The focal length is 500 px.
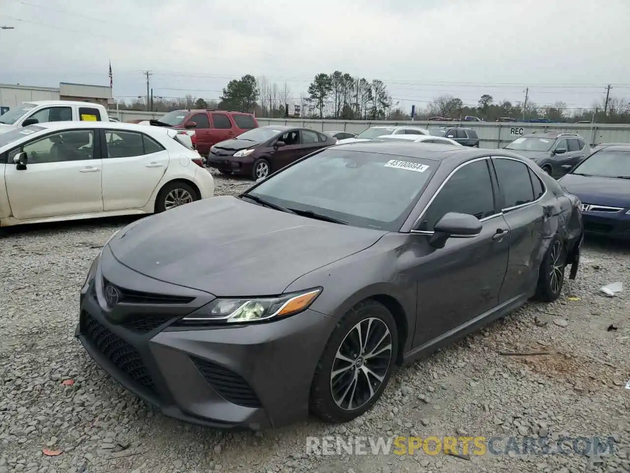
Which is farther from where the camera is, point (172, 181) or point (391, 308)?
point (172, 181)

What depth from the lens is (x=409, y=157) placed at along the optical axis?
12.7 feet

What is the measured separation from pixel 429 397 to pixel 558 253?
8.17 feet

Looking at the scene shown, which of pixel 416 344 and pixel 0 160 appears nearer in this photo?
pixel 416 344

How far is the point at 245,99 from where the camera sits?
5412 cm

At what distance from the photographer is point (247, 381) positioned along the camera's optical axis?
7.91 feet

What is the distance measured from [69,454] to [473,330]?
281 centimetres

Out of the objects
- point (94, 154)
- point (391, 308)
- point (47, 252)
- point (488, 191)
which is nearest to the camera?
point (391, 308)

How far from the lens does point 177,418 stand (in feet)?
8.03

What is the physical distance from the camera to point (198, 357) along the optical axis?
2.41m

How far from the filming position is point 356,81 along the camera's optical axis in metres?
62.0

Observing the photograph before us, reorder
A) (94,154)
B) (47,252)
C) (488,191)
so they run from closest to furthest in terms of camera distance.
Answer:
(488,191) → (47,252) → (94,154)

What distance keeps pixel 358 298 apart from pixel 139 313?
3.78 ft

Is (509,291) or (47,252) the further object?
(47,252)

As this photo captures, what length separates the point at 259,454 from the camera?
266cm

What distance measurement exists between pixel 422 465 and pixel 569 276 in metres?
3.74

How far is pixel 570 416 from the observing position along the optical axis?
319 cm

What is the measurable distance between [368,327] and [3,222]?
5578mm

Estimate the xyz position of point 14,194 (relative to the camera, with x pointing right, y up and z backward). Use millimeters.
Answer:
(-3825, 535, -6320)

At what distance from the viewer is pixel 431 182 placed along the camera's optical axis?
354 cm

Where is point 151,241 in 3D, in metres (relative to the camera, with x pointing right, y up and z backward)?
(-1.03, -0.03, -3.12)

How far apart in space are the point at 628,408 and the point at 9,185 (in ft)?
22.6

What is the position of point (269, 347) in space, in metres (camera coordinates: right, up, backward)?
(-0.22, -0.54, -2.41)
